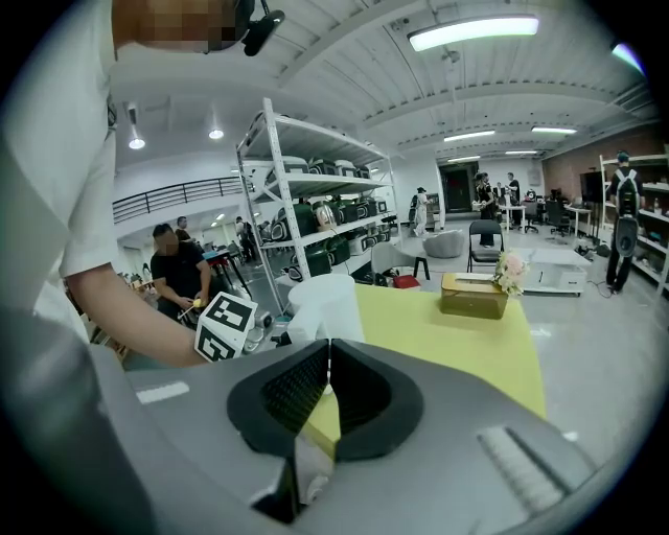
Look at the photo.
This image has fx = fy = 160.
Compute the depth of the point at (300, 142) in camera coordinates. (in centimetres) 122.0cm
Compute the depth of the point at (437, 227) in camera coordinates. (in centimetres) 461.9cm
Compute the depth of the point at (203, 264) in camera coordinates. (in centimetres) 130.0cm
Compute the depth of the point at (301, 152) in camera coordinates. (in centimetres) 145.0cm
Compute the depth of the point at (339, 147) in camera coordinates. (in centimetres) 150.7cm
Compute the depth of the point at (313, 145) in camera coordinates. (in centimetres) 135.4cm
